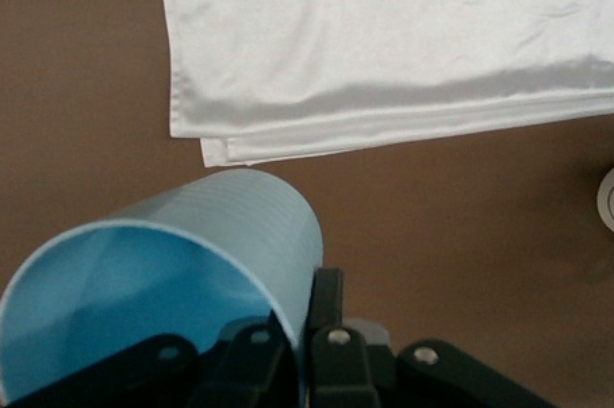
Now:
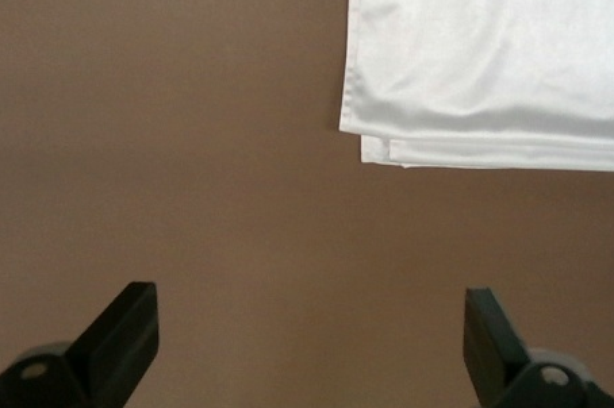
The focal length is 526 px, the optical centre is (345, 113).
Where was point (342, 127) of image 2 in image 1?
[174, 133]
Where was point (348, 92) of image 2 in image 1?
[175, 96]
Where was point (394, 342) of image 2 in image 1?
hidden
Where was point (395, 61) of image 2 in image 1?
[220, 58]
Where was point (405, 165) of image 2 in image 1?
[248, 163]
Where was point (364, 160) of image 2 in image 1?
[207, 164]
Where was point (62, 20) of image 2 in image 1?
out of view
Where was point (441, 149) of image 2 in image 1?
[281, 140]
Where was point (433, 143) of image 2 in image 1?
[271, 136]
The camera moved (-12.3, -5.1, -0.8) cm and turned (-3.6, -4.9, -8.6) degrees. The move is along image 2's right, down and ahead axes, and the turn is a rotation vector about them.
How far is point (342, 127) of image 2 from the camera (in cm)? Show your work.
In image 1: (174, 133)
Lens distortion: small
With the camera's turn undone = (174, 133) rotated by (3.6, 4.9, 8.6) degrees = (224, 78)
Disparity in x = 224 − 342 = -118 px
Pixels from centre = 224 − 345 = -121 px
Depth = (focal length × move right − pixels from centre × move ahead) / disparity = (526 × (-12.3) − (-121) × (-0.8)) / (-118) = (-6469.8 − 96.8) / (-118) = -6566.6 / (-118) = 55.6 cm
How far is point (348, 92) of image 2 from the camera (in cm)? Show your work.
In image 1: (175, 96)
Lens distortion: small
With the camera's turn undone = (175, 96) rotated by (3.6, 4.9, 8.6) degrees = (229, 42)
Disparity in x = 229 − 348 = -119 px
Pixels from centre = 229 − 345 = -116 px
Depth = (focal length × move right − pixels from centre × move ahead) / disparity = (526 × (-12.3) − (-116) × (-0.8)) / (-119) = (-6469.8 − 92.8) / (-119) = -6562.6 / (-119) = 55.1 cm
